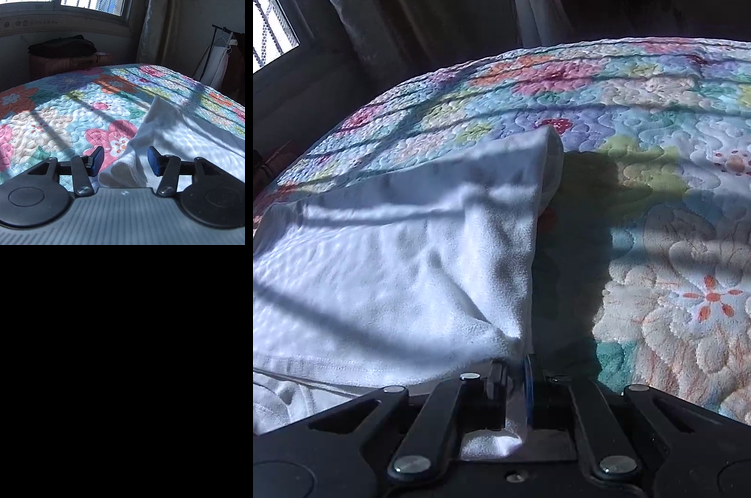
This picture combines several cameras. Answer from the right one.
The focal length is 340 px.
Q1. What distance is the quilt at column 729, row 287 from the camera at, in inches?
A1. 7.5 in

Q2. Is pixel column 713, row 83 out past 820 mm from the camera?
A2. no

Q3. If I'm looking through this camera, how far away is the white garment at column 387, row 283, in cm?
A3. 26.8 cm

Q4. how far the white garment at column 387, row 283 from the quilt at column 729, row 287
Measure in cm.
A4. 25.0 cm

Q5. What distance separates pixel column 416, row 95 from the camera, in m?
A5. 0.780 m

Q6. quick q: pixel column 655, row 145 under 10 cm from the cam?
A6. no

